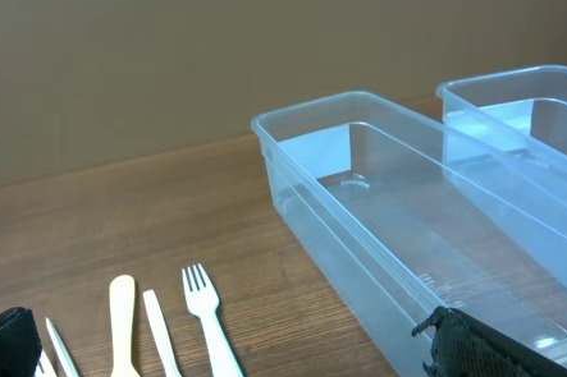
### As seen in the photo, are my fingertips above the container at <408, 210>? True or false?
false

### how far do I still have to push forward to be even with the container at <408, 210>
28.7 centimeters

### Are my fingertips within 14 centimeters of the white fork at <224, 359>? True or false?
false

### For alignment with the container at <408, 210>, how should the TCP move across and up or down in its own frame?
17.0 centimeters right; 13.5 centimeters down

